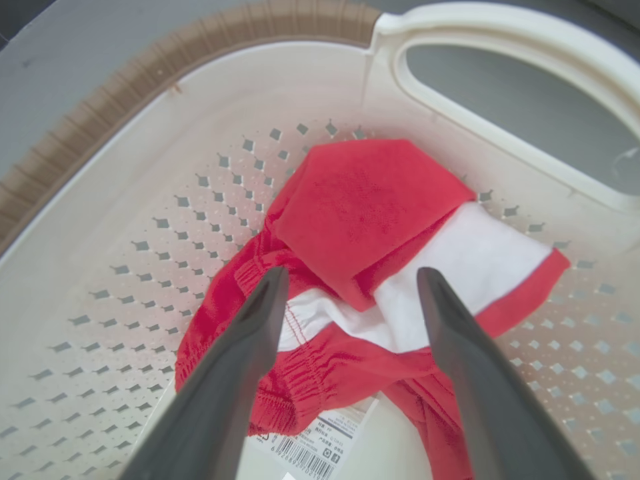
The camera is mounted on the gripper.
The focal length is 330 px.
distance the spot at pixel (247, 62) and the spot at pixel (53, 83)
I need it in inches. Leave out the unit. 11.0
Which is closer: the spot at pixel (44, 277), the spot at pixel (53, 83)? spot at pixel (44, 277)
Relative to the camera, is the spot at pixel (563, 110) farther off than the spot at pixel (163, 144)? Yes or no? yes
Tell me the distance between the camera and the spot at pixel (247, 62). I need it in inches. Leave out the unit. 4.8
the spot at pixel (547, 89) further from lens than the spot at pixel (157, 21)
Yes or no? no
Measure the spot at pixel (44, 277) to the spot at pixel (563, 110), straight line. I need it in inches. Leave out the unit. 13.6
